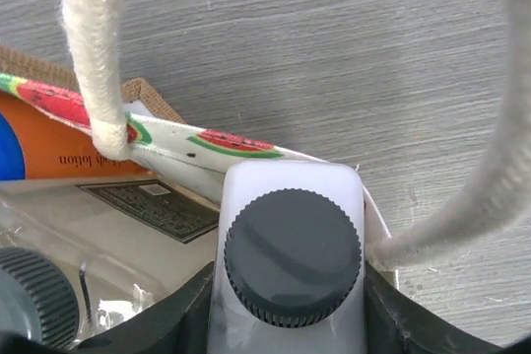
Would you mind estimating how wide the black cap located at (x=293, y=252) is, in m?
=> 0.04 metres.
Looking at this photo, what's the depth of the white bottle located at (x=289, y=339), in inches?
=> 4 inches.
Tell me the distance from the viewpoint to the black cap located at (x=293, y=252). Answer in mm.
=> 105 millimetres.
